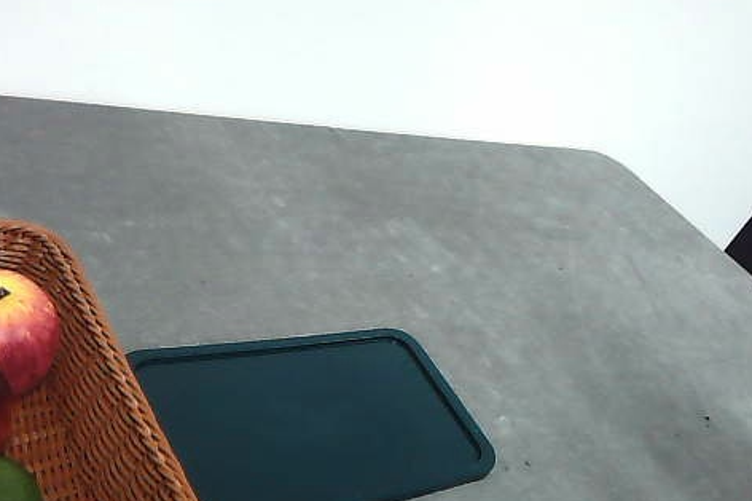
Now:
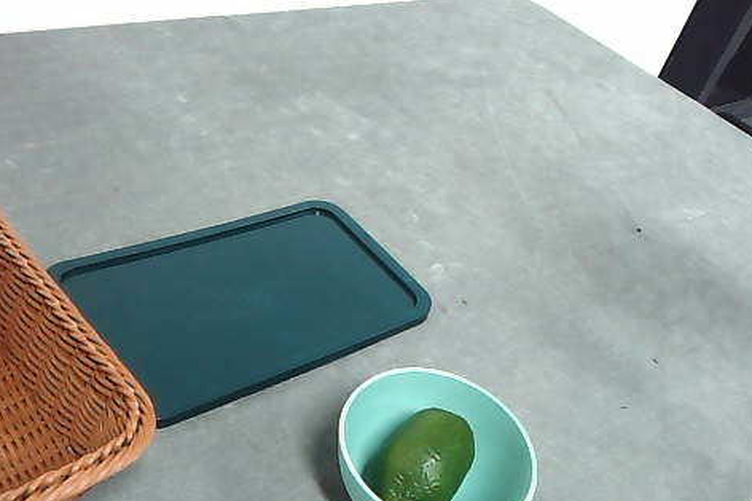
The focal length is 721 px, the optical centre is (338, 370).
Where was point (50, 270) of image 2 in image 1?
[130, 362]
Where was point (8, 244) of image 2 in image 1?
[98, 332]
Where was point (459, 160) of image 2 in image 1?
[536, 311]
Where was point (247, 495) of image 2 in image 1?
out of view
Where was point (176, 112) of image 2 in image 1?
[271, 214]
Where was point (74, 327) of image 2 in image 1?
[147, 434]
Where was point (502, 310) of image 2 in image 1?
[565, 480]
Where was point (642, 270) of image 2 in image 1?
[708, 462]
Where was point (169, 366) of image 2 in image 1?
[225, 480]
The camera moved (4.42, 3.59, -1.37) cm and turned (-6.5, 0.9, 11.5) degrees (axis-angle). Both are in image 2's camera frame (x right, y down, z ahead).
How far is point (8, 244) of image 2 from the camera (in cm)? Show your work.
Same point in image 1: (98, 332)
Lens distortion: small
Without the rotation = (98, 332) rotated by (6.5, -0.9, -11.5) degrees = (72, 300)
Parallax in x = 72 - 8 = 64 px
Pixels from centre = 72 - 338 = -266 px
Depth = (focal length × move right - pixels from centre × move ahead) / parallax = (721 × 4.42 - (-266) × (-1.37)) / 64 = (3186.82 - 364.42) / 64 = 2822.4 / 64 = 44.1 cm
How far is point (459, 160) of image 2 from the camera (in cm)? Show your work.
Same point in image 1: (536, 311)
Lens distortion: small
Without the rotation = (536, 311) rotated by (6.5, -0.9, -11.5) degrees = (503, 190)
Parallax in x = 503 - 459 = 44 px
Pixels from centre = 503 - 338 = 165 px
Depth = (focal length × move right - pixels from centre × move ahead) / parallax = (721 × 4.42 - 165 × (-1.37)) / 44 = (3186.82 - (-226.05)) / 44 = 3412.87 / 44 = 77.6 cm
